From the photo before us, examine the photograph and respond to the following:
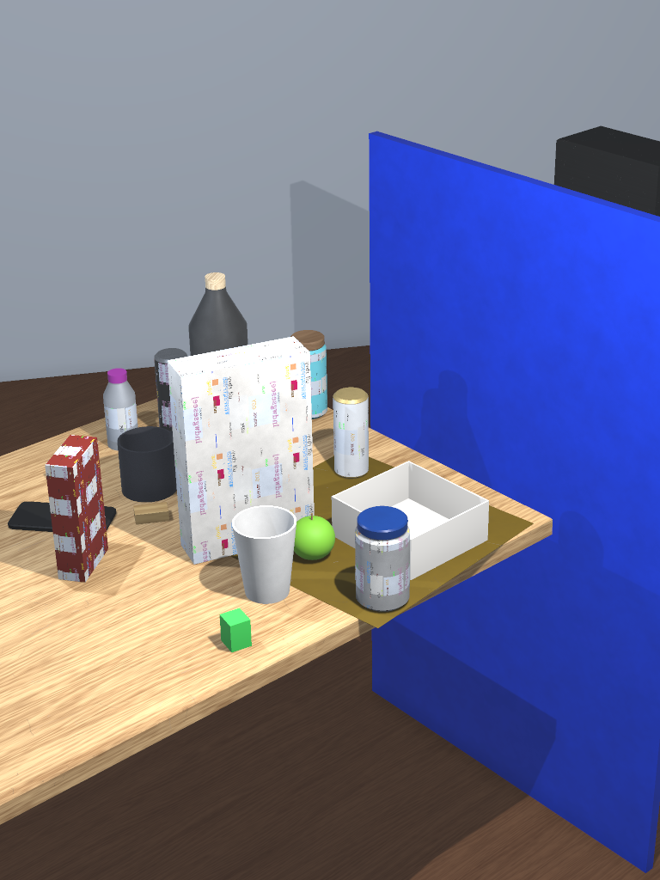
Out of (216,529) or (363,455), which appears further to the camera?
(363,455)

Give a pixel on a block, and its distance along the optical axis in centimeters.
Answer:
(151, 513), 223.9 centimeters

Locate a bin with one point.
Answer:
(422, 510)

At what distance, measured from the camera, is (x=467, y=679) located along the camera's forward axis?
9.984 ft

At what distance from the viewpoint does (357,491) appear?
2.206 m

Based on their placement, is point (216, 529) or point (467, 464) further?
point (467, 464)

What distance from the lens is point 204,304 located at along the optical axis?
227.2 cm

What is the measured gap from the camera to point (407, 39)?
4.500 metres

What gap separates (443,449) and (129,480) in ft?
2.542

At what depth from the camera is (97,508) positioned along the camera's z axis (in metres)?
2.126

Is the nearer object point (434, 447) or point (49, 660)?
point (49, 660)

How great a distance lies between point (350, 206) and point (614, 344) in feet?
7.697

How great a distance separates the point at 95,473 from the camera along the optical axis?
6.912 feet

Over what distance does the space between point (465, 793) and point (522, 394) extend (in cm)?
85.8

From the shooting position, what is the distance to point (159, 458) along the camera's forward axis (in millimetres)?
2274

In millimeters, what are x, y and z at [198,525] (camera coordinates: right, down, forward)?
(-181, 118, 2118)

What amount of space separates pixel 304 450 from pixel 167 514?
0.249 metres

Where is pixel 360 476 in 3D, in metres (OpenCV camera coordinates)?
(0.047, 0.056, 2.353)

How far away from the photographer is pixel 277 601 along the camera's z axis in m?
2.056
